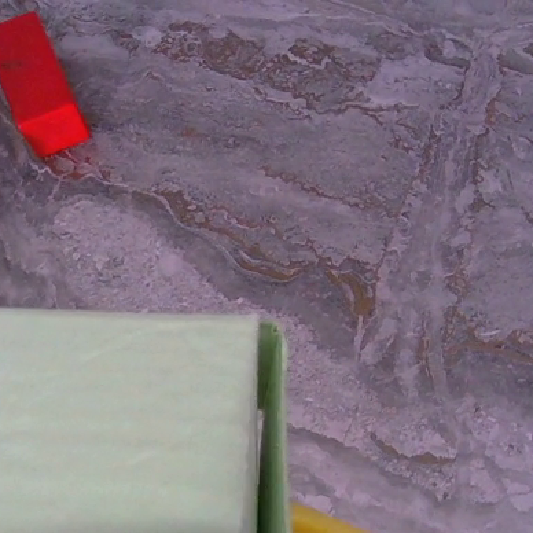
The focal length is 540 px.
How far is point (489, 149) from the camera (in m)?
0.282
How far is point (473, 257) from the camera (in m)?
0.269
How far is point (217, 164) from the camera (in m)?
0.280
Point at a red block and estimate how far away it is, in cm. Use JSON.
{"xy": [48, 120], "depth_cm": 25.8}
